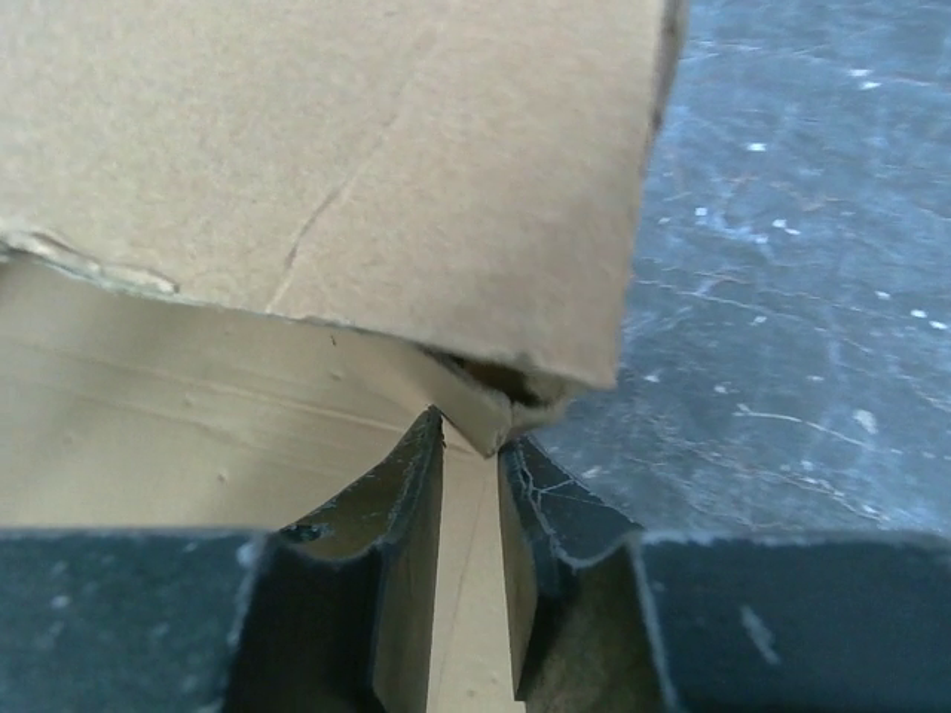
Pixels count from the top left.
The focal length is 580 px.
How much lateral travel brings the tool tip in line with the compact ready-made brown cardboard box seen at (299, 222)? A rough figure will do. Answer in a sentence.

The left-right offset of the compact ready-made brown cardboard box with respect to the end effector is 34 millimetres to the left.

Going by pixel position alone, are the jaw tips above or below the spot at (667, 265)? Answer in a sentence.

In the photo, the jaw tips are below the spot at (667, 265).

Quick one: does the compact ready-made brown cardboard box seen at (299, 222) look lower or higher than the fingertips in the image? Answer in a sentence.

The compact ready-made brown cardboard box seen at (299, 222) is higher in the image.

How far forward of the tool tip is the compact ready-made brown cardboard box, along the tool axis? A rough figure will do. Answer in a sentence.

Ignoring sideways offset, the compact ready-made brown cardboard box is ahead of the fingertips along the gripper's pointing direction by 16 millimetres.

